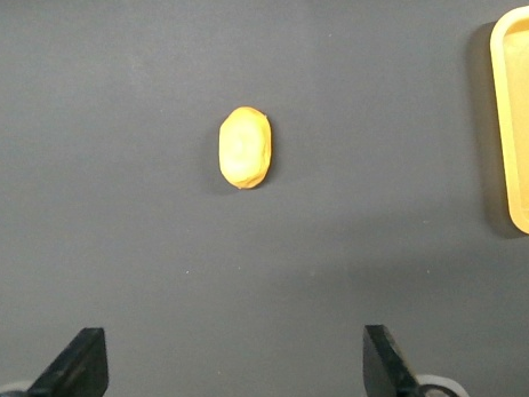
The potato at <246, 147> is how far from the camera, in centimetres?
49.7 centimetres
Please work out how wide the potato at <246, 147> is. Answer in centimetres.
6.1 centimetres
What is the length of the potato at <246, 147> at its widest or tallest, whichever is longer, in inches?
3.7 inches
